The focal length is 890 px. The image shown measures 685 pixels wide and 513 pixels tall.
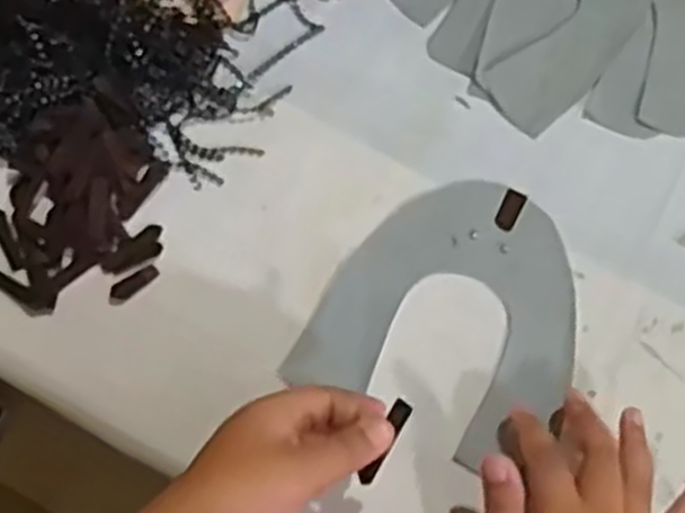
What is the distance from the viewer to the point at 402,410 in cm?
41.3

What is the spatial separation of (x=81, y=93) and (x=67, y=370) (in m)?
0.162

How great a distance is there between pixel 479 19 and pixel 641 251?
0.182m

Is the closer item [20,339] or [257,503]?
[257,503]

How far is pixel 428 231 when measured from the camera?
53.4cm

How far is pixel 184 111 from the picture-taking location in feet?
1.808

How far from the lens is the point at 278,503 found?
37.5 cm

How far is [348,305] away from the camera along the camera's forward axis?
51.5 centimetres

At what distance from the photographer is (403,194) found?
54.4cm

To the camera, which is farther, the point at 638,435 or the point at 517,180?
the point at 517,180

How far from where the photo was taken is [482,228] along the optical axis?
538mm

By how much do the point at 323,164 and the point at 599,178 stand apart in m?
0.170

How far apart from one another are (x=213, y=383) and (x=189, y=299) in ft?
0.164

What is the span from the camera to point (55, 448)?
3.996ft

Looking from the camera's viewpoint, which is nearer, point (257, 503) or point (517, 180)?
point (257, 503)

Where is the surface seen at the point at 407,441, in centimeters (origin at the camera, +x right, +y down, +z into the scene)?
(3.5, 10.2, 49.1)

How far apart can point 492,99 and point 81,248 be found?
269mm

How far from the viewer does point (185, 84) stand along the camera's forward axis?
21.78 inches

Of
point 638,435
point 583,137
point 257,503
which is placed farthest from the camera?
point 583,137

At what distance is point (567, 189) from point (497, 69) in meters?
0.091

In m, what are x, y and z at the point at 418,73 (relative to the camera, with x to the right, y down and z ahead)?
(0.049, -0.118, 0.576)

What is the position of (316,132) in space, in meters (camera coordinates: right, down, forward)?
(-0.016, -0.077, 0.556)

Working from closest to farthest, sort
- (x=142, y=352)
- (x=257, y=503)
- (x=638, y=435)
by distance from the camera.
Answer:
(x=257, y=503) < (x=638, y=435) < (x=142, y=352)
